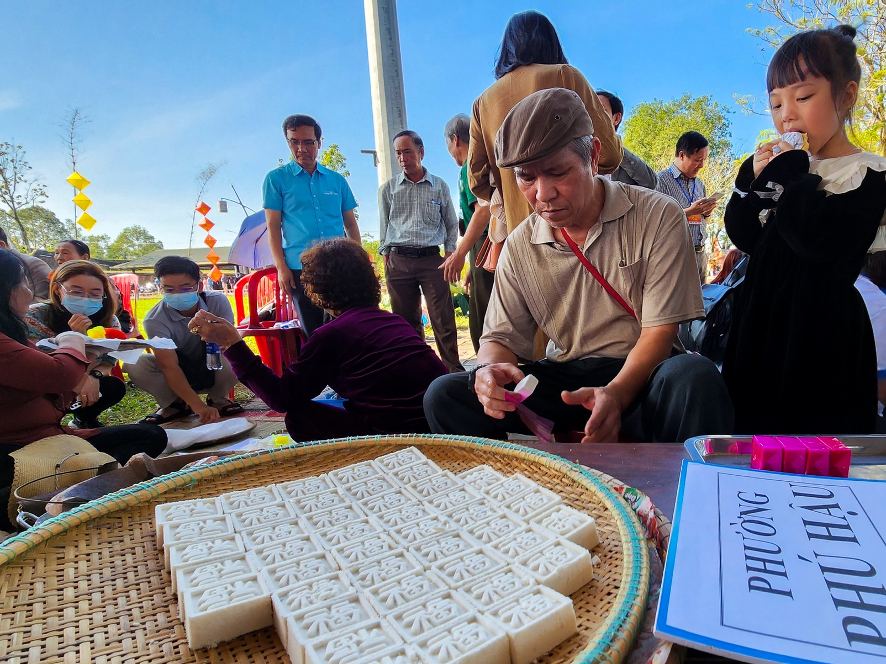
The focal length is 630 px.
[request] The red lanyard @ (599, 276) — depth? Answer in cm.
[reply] The camera is 160.6 centimeters from the red lanyard @ (599, 276).
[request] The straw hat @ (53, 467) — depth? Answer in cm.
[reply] The camera is 190.6 centimeters from the straw hat @ (53, 467).
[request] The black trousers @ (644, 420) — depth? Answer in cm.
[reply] The camera is 149.2 centimeters from the black trousers @ (644, 420).
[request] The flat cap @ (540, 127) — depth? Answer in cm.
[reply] The camera is 140.8 centimeters from the flat cap @ (540, 127).
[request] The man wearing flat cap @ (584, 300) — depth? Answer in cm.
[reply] The camera is 164.7 centimeters from the man wearing flat cap @ (584, 300).
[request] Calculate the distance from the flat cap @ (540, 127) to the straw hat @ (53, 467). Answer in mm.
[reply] About 1717 millimeters.
